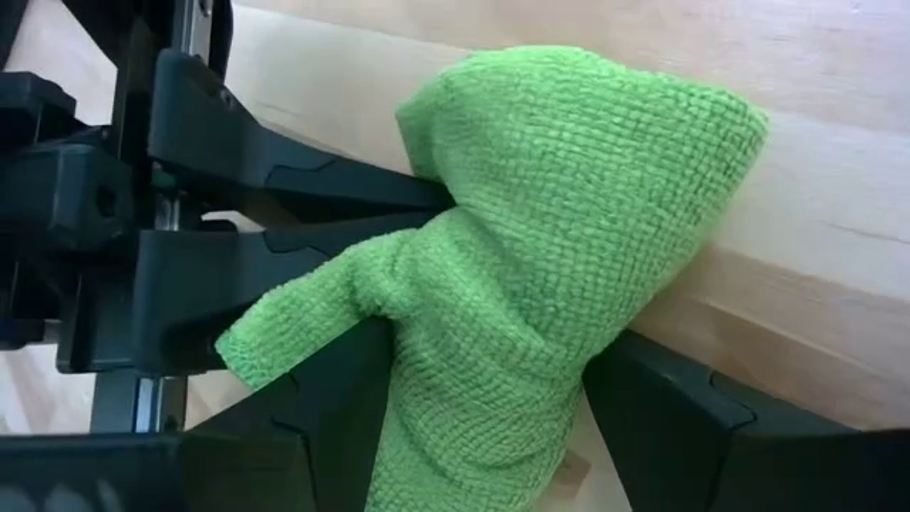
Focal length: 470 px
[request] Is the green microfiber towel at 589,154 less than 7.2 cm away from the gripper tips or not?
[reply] Yes
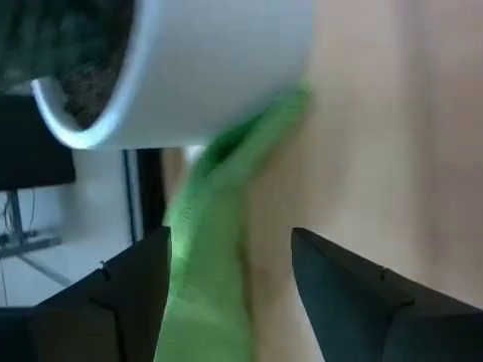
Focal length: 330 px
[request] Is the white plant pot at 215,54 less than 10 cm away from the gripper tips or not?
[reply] Yes
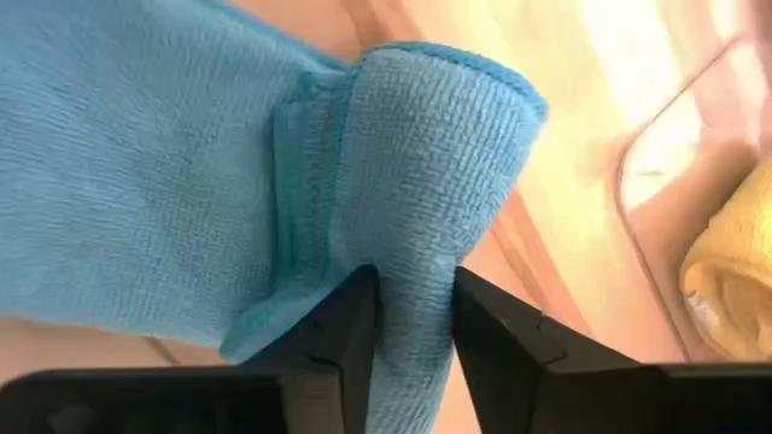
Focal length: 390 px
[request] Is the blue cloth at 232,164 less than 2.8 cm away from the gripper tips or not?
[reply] No
